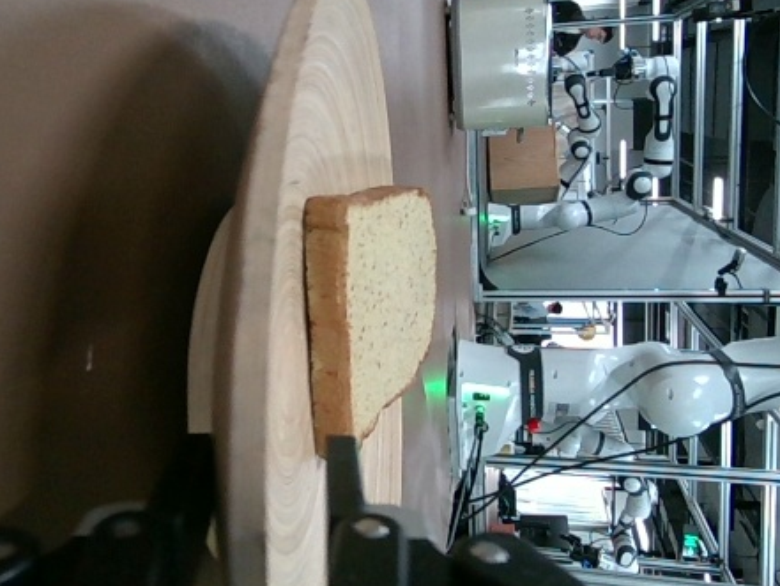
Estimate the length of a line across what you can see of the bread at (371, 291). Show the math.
Physical size ≈ 10.4 cm
Edge pixels: (368, 190), (376, 422)
Size in the image = √((376 − 368)² + (422 − 190)²) = 232 px
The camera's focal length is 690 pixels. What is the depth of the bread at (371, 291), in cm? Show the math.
Depth = focal length × physical size / size in the image = 690 × 10.4 / 232 = 30.9 cm
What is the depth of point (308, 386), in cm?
27.1
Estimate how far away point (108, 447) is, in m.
0.17
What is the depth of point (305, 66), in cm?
17.2
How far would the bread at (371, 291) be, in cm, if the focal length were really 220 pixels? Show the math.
Depth = focal length × physical size / size in the image = 220 × 10.4 / 232 = 9.9 cm
